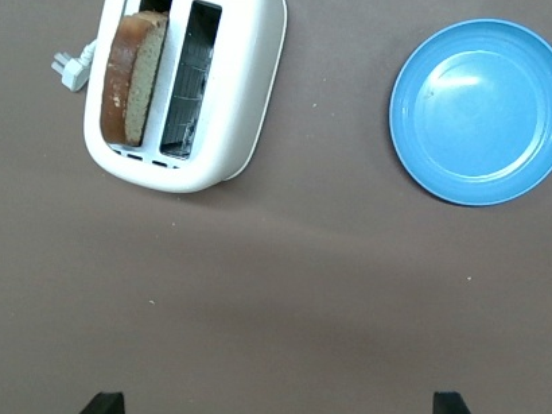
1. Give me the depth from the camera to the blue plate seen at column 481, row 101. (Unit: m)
0.570 metres
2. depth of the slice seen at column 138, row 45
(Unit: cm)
38.0 centimetres
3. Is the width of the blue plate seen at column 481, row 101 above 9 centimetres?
Yep
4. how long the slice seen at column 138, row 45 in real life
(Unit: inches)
4.1 inches
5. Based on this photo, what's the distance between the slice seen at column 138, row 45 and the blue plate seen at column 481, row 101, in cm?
36.5 centimetres
